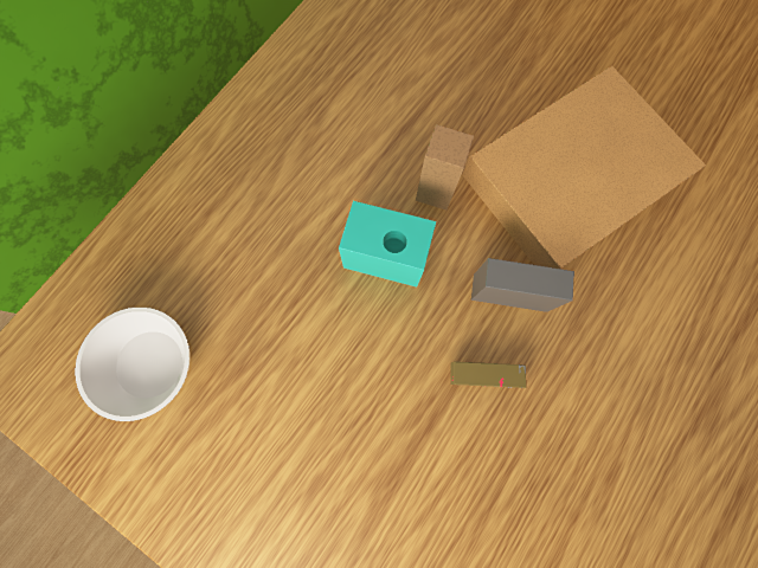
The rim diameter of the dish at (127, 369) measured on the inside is 96 mm.
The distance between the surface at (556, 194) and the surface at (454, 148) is 126 mm.
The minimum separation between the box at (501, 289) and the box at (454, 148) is 78 mm.
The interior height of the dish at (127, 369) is 31 mm.
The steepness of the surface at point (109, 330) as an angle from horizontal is 66°.
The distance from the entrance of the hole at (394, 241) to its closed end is 22 mm.
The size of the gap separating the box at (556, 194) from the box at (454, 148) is 12 mm.
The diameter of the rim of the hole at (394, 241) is 22 mm.
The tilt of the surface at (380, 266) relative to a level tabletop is 90°.
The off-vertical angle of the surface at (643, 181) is 90°.
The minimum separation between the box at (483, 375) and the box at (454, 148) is 166 mm.
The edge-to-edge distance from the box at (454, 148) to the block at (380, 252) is 45 mm.
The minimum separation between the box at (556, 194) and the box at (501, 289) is 8 mm.
